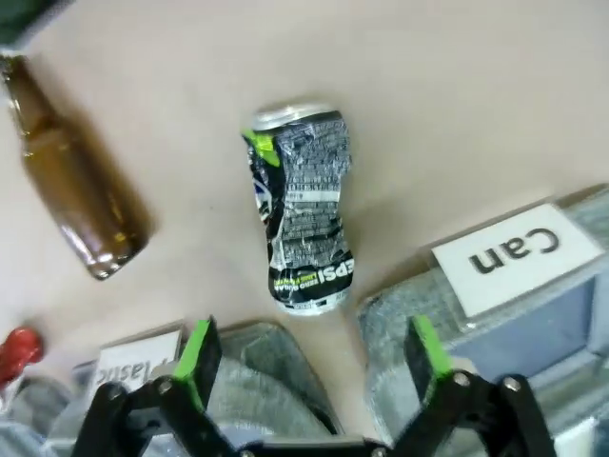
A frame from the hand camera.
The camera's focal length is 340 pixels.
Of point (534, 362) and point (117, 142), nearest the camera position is point (117, 142).
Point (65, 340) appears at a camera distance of 12.5 inches.
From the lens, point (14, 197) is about 9.8 inches away.
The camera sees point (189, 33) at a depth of 7.9 inches.
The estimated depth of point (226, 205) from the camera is 9.7 inches.
